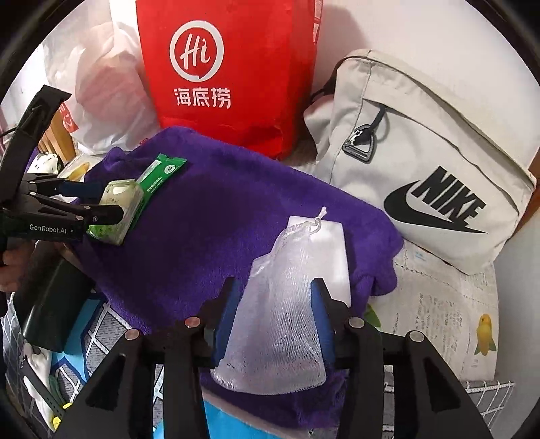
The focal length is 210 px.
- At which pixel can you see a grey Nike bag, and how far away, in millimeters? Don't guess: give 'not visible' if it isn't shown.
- [422, 162], 154 mm
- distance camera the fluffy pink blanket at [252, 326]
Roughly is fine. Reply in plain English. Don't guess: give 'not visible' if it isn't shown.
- not visible
